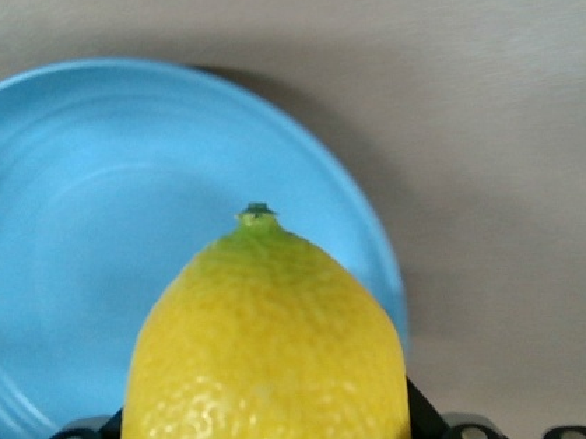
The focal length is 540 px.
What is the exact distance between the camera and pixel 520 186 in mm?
197

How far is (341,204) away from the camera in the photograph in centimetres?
19.0

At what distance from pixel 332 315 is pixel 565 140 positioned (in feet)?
0.44

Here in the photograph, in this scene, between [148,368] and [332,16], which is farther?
[332,16]

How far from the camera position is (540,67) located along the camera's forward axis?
7.22 inches

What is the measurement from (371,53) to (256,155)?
5.5 cm

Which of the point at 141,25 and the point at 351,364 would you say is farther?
the point at 141,25

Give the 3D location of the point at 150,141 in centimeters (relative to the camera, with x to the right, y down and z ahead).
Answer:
(-5.2, -2.9, 19.9)

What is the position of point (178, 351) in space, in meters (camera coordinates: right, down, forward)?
(-0.021, 0.024, 0.101)

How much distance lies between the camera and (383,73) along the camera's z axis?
191mm

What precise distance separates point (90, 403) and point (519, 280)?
7.07 inches

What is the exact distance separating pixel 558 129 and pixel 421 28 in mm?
62

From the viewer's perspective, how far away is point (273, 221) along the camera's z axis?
123 mm

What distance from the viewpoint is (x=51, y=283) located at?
22.1 centimetres

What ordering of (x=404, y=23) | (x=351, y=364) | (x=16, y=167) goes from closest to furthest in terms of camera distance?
(x=351, y=364), (x=404, y=23), (x=16, y=167)

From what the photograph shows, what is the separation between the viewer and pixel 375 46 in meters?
0.19

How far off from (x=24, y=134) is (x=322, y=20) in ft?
0.38

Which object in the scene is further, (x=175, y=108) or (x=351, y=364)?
(x=175, y=108)

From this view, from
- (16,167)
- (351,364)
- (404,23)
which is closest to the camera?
(351,364)

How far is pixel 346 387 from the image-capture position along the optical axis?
3.81 inches

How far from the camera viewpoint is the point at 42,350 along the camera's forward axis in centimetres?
22.9

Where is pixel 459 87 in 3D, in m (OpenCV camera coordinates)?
(0.060, -0.048, 0.189)

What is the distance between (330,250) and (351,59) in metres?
0.07
